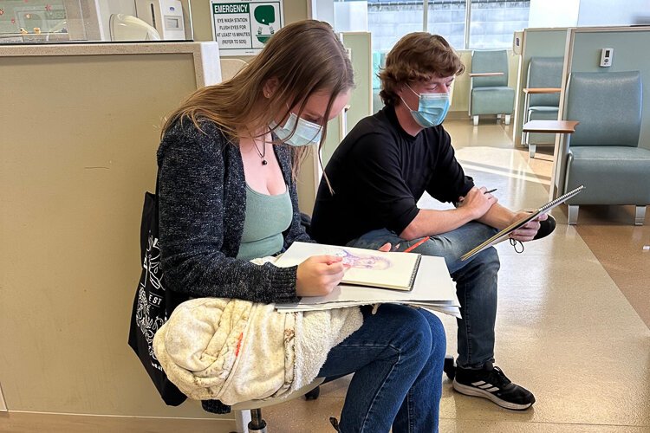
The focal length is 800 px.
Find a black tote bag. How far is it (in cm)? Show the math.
Pixel: (152, 303)
Edge pixels: (147, 192), (165, 402)
Apparent span = sqrt((165 - 147)**2 + (402 - 192)**2) = 211 px
Real span ~ 44.7 cm
Distance from the camera = focal length * real span / apparent span = 800 * 44.7 / 211 = 169.5 cm
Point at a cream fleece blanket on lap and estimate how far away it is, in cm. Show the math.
Pixel: (247, 348)
Edge pixels: (157, 355), (360, 326)
Apparent span = sqrt((360 - 157)**2 + (355 - 326)**2) = 205 px
Real span ~ 39.9 cm
Distance from the camera = focal length * real span / apparent span = 800 * 39.9 / 205 = 155.7 cm
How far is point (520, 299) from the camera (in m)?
2.92
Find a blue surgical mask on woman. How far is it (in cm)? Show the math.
Pixel: (300, 132)
Edge pixels: (270, 126), (321, 134)
Apparent span = sqrt((321 - 270)**2 + (134 - 126)**2) = 52 px
Real span ~ 11.0 cm
Distance from the camera = focal length * real span / apparent span = 800 * 11.0 / 52 = 169.2 cm
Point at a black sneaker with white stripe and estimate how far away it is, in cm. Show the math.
Pixel: (492, 387)
Edge pixels: (456, 374), (534, 402)
Apparent span = sqrt((534 - 456)**2 + (402 - 374)**2) = 83 px
Real span ~ 23.4 cm
Distance from the camera = focal length * real span / apparent span = 800 * 23.4 / 83 = 225.5 cm
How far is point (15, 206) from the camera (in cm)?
196.6
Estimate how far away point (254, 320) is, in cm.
156.6
